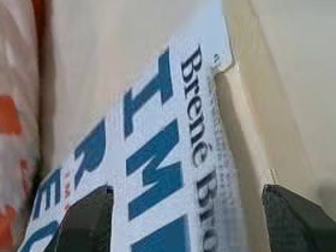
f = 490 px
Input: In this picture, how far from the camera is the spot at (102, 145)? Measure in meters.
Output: 0.215 m.
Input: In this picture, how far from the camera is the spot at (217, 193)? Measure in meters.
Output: 0.134 m.
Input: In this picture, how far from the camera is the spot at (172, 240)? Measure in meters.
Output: 0.146 m.
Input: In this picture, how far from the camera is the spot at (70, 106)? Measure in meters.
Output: 0.321 m.
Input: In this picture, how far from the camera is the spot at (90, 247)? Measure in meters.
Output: 0.084 m.
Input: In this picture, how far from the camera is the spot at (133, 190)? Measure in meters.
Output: 0.175 m.
